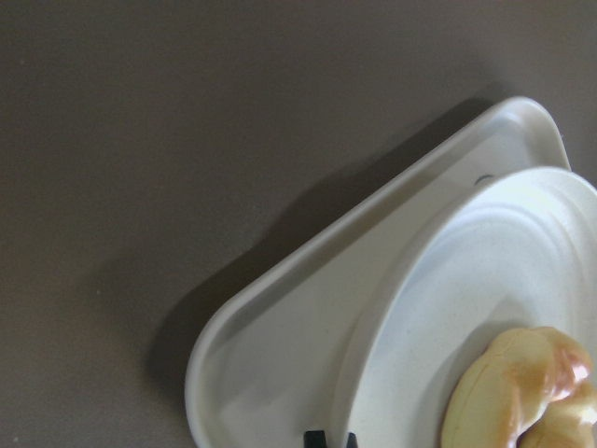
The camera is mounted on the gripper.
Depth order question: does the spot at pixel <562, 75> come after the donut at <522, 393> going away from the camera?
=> Yes.
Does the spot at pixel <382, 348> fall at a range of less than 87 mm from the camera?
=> No.
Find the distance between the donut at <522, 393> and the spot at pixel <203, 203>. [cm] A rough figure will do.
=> Approx. 15 cm.
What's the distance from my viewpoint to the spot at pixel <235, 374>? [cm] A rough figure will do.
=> Approx. 16 cm.
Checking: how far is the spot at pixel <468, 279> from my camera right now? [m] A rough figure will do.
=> Approx. 0.20 m.
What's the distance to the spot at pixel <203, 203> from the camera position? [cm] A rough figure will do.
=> Approx. 15 cm.
